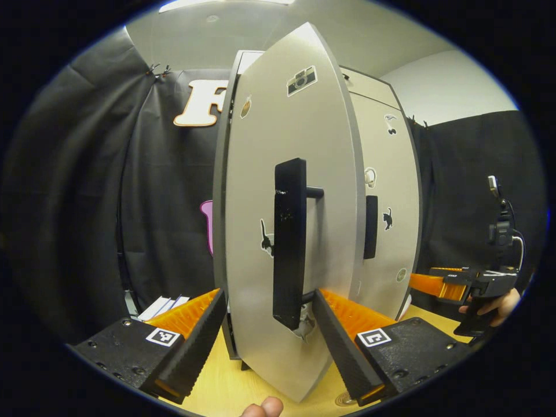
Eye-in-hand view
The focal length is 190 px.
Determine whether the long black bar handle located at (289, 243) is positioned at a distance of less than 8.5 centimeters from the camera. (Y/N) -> N.
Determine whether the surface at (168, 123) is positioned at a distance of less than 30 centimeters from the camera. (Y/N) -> N.
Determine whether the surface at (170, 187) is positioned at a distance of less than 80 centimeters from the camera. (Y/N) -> Y.
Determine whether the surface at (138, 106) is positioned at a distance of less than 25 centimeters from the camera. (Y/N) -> N.
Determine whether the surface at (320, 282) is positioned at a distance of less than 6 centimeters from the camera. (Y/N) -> N.
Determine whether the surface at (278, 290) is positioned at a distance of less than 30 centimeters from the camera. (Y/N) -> Y.
